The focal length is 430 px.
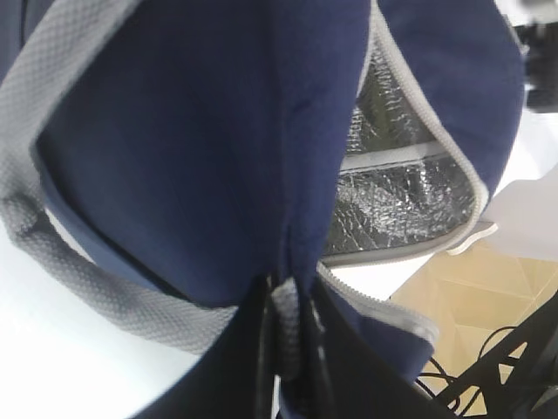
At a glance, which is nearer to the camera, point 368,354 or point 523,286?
point 368,354

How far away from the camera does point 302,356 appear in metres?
0.103

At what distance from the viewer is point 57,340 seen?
0.255 meters

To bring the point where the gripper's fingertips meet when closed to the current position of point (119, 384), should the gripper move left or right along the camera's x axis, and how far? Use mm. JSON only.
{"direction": "left", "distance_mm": 102}

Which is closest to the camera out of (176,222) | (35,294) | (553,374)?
(176,222)

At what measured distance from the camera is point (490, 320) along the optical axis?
1.484m

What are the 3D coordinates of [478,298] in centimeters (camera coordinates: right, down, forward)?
(67.2, 34.7, 145.9)

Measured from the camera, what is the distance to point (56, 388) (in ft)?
0.836

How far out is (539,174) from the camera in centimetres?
46.8

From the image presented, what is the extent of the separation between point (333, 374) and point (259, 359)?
1.5cm

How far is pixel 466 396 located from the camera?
595 millimetres

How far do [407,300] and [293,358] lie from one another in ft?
4.282

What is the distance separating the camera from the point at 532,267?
1.600m

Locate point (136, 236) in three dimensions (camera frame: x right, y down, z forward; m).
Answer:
(-0.049, 0.014, 0.149)

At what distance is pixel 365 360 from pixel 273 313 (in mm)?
30

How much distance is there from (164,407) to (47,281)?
0.740ft

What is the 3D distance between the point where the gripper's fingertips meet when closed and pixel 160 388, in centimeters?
20.5

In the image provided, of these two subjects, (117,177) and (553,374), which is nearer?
(117,177)

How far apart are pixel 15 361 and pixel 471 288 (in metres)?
1.454

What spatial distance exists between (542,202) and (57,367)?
1.206 meters

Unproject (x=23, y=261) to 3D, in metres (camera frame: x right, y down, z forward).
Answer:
(-0.146, 0.038, 0.247)

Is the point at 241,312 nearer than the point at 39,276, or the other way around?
the point at 241,312

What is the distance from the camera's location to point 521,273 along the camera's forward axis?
157.2 cm

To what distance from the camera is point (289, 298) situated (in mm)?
102

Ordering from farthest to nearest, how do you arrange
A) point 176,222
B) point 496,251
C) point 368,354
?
point 496,251 > point 176,222 > point 368,354

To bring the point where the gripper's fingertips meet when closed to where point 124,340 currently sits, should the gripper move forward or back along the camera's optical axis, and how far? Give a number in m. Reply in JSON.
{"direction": "forward", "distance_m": 0.152}

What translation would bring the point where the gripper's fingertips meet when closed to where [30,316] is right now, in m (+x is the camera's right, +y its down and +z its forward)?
(-0.145, 0.038, 0.128)
